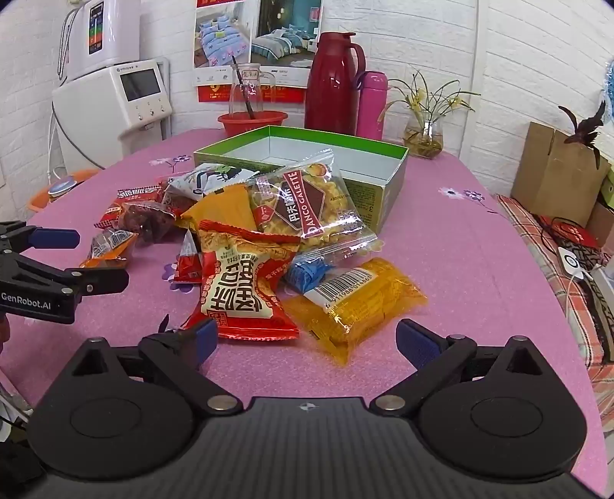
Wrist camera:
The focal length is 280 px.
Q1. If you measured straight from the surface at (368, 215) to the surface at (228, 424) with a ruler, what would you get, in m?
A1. Approximately 0.284 m

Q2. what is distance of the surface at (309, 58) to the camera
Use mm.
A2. Approximately 656 mm

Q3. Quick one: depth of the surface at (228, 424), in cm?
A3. Approximately 4.7 cm

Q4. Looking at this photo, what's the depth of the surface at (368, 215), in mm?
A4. Approximately 310 mm

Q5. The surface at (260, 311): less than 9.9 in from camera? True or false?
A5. True

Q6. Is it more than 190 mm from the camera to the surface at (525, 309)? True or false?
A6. True

